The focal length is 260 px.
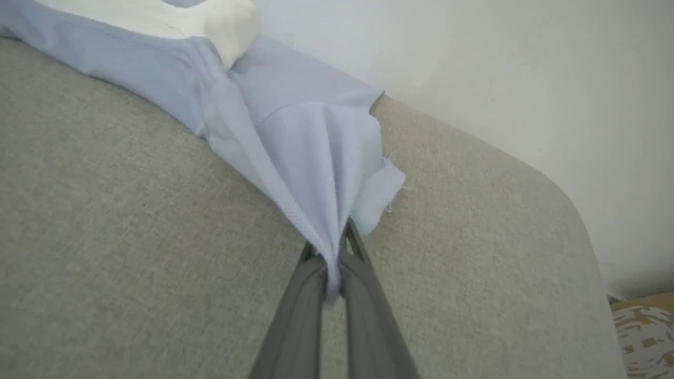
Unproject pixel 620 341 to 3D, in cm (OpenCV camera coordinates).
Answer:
(22.4, 10.5, 19.1)

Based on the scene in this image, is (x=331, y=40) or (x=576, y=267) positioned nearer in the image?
(x=576, y=267)

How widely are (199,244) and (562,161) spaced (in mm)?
517

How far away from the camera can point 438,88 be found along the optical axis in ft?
1.27

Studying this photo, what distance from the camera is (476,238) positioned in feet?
0.66

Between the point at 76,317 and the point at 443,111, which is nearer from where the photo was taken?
the point at 76,317

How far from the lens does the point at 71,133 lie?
160mm

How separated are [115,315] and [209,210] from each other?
68 millimetres

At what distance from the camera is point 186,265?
0.14 metres

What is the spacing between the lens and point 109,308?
117 mm

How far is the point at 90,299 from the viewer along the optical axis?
0.12 m

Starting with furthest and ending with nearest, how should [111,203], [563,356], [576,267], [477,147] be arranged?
[477,147]
[576,267]
[563,356]
[111,203]

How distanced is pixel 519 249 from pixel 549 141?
0.29 m

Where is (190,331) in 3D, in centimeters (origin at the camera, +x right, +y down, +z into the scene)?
(-7.0, 5.8, 12.1)

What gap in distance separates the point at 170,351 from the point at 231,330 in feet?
0.09

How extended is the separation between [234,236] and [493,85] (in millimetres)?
398

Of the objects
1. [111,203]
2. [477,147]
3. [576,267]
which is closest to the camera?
[111,203]

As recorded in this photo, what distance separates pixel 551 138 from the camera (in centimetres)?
38.4

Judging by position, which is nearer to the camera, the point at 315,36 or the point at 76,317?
the point at 76,317

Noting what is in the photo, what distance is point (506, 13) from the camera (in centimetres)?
29.7

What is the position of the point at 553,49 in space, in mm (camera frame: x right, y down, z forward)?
(266, -197, 306)

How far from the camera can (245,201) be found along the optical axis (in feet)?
0.54

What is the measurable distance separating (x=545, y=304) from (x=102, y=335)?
269 mm
